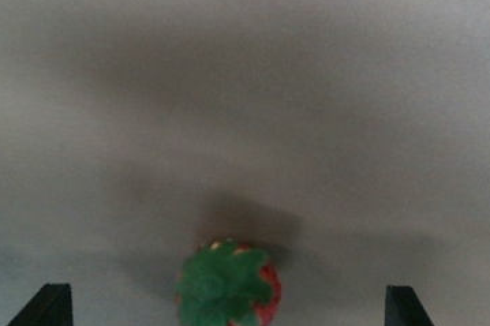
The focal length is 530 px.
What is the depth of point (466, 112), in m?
0.160
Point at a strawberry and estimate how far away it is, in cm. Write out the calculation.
Pixel: (227, 285)
Edge pixels: (179, 283), (276, 309)
Size in the image = sqrt((276 - 179)^2 + (309 - 283)^2) = 100 px
Real size ≈ 2.9 cm
Depth = focal length * real size / size in the image = 530 * 2.9 / 100 = 15.4 cm
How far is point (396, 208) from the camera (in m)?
0.169
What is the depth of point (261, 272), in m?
0.156
